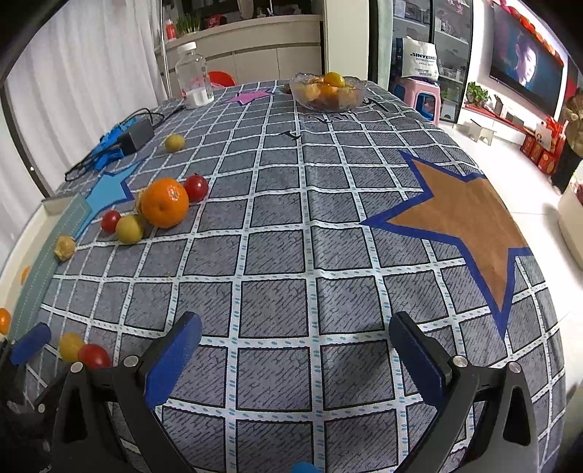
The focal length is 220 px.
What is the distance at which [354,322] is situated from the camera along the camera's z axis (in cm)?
11.2

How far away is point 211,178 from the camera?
20.0cm

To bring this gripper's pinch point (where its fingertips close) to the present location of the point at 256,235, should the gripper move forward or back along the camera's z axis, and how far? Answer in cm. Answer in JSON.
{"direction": "forward", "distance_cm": 2.2}

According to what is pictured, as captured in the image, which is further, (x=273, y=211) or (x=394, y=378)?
(x=273, y=211)

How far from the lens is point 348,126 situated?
0.25 meters

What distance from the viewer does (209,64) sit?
1.02m

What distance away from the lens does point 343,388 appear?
0.09m

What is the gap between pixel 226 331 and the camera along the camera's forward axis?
0.11m

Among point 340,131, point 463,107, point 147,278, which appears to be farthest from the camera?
point 463,107

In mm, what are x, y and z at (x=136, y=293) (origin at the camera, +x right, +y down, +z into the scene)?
(-110, 31, 128)

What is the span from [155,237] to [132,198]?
91 millimetres

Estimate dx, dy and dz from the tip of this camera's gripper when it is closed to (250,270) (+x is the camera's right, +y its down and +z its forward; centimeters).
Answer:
(-2.8, -2.3, 0.6)

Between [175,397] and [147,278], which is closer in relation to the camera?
[175,397]

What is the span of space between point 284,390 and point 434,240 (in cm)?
13.7

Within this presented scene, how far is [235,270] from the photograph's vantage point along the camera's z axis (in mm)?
136

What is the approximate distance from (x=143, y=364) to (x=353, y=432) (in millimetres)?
96

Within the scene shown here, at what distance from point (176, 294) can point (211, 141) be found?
21.4 centimetres

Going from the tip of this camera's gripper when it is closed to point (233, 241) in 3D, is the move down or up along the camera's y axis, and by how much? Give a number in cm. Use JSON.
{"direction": "up", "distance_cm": 4.1}

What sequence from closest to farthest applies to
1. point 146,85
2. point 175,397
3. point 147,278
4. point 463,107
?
point 175,397
point 147,278
point 146,85
point 463,107

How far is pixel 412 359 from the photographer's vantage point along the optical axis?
3.05 inches

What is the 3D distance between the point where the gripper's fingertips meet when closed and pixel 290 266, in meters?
0.03

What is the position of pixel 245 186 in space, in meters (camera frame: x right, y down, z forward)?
(-0.042, -0.054, 0.187)

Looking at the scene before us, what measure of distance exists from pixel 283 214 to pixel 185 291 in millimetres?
86

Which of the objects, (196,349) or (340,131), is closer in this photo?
(196,349)

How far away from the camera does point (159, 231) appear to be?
162 mm

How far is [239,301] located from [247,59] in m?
1.57

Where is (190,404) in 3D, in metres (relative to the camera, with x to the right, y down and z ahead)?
(-0.054, 0.081, 0.087)
